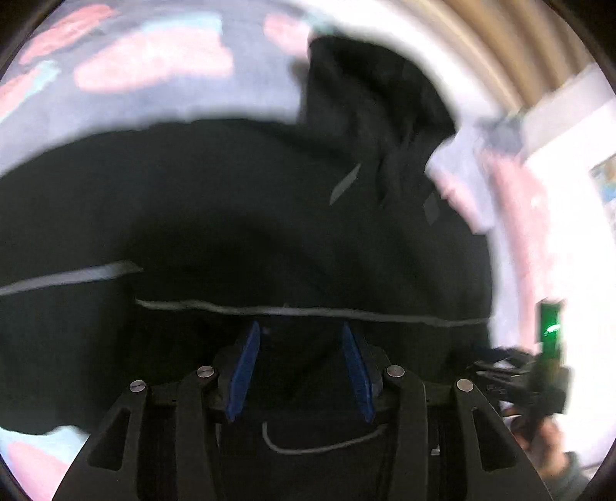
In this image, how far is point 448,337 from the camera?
216mm

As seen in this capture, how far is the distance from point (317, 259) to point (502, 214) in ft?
2.063

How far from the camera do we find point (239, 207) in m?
0.156

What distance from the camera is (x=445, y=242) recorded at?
254 millimetres

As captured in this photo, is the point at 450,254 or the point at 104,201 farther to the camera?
the point at 450,254

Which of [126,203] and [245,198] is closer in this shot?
[126,203]

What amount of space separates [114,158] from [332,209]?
7.03 inches

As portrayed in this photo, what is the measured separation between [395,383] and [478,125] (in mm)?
880

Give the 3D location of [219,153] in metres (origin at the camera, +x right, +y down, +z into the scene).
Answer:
(-0.063, -0.083, 0.157)

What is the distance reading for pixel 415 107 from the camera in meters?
0.302

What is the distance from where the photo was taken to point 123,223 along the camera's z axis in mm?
116

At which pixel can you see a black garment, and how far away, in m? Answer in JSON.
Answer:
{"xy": [239, 200], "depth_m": 0.157}

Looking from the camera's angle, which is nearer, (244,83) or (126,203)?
(126,203)

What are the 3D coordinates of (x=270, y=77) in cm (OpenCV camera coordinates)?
(-4.0, -22.7, 22.3)

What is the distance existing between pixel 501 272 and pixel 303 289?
0.436m

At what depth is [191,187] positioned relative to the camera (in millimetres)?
143

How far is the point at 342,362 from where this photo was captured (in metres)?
0.160

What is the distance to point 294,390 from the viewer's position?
0.463 feet
